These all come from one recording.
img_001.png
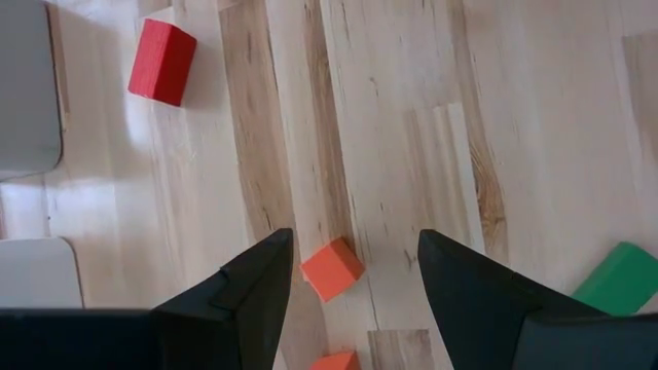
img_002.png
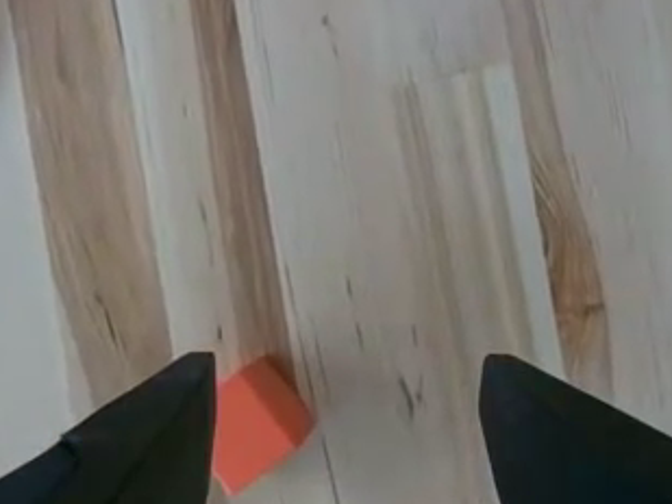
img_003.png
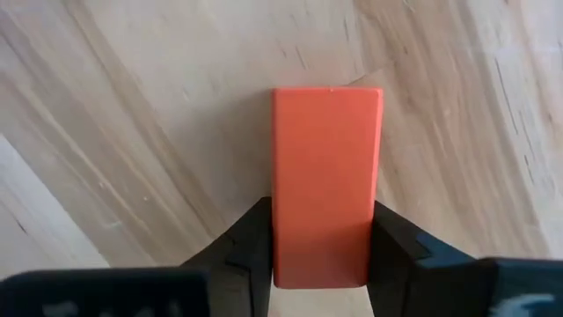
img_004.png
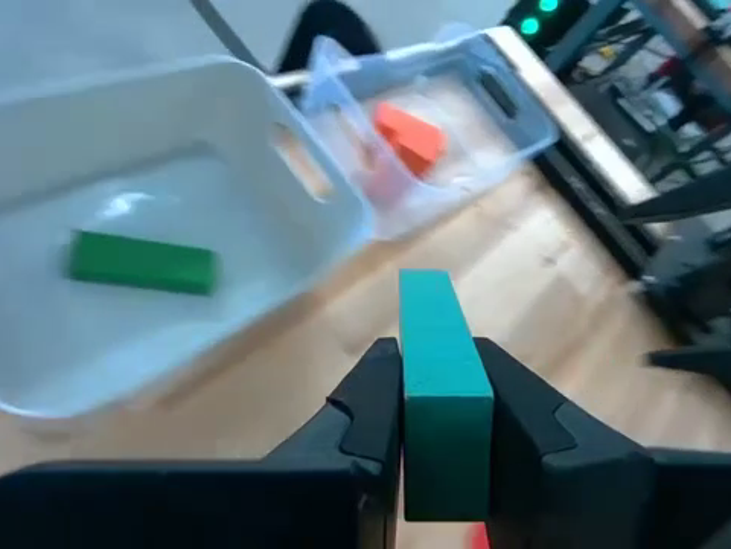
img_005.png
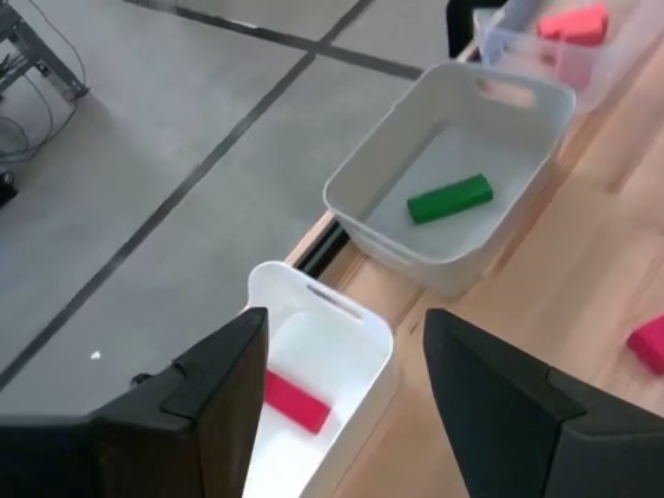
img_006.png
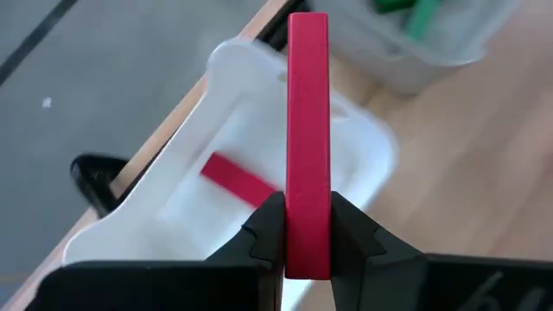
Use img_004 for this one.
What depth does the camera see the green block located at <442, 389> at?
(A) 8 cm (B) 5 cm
A
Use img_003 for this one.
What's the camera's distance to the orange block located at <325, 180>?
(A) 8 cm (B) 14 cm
A
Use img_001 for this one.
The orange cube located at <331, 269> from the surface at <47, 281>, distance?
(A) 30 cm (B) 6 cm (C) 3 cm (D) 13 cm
A
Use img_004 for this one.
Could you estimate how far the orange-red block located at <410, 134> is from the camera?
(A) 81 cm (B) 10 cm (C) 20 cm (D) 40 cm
D
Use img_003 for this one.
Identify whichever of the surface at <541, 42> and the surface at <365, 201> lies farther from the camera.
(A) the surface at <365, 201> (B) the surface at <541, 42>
B
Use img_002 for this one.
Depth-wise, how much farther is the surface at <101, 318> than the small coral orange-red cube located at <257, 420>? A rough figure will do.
4 cm
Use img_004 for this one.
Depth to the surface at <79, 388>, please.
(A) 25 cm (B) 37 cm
A
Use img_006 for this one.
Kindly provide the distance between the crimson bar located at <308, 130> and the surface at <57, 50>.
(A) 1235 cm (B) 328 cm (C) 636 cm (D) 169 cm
D
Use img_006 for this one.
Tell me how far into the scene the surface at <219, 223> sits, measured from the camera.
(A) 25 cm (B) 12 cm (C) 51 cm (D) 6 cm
A
